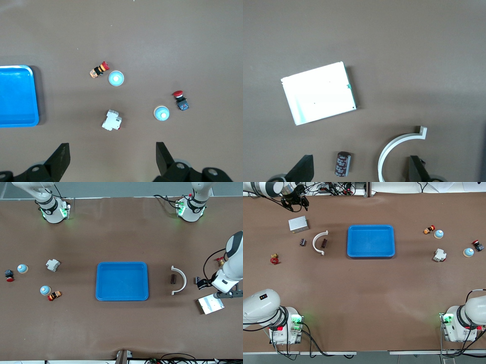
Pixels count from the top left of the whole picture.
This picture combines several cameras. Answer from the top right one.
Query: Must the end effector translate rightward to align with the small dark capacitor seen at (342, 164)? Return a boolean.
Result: False
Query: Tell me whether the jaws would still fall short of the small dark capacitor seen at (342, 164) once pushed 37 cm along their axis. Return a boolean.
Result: False
